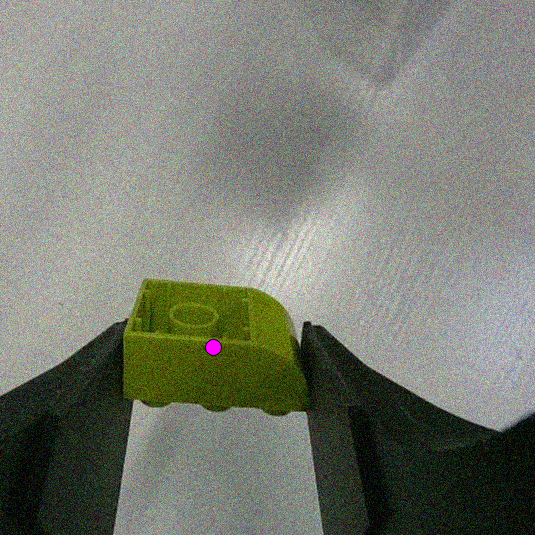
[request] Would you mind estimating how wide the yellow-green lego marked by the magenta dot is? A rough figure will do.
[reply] 4 centimeters.
